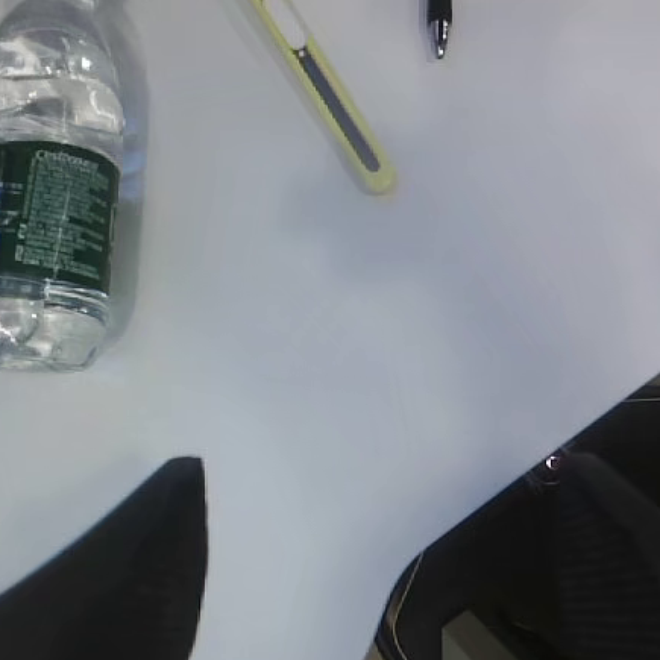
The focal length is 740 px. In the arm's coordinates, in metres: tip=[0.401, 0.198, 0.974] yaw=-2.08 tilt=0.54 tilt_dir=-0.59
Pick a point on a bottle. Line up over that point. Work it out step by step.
Bottle: at (23, 305)
Spot straight below the gripper: (349, 468)
Error right in the image ~ -0.120 m
Error up in the image ~ 0.059 m
Image right, in the arm's axes = (cos(yaw), sin(yaw)) = (cos(-2.08), sin(-2.08)) = (-0.487, -0.873)
Image up, in the arm's axes = (-sin(yaw), cos(yaw)) = (0.873, -0.487)
Move = error right * image right + error up * image up = -0.120 * (-0.487, -0.873) + 0.059 * (0.873, -0.487) = (0.110, 0.076) m
Goal = tip + move = (0.401, 0.198) + (0.110, 0.076) = (0.511, 0.274) m
Distance to move = sqrt(0.110**2 + 0.076**2) = 0.134 m
Lined up to begin with (within 0.02 m)? 0.134 >= 0.02, so no
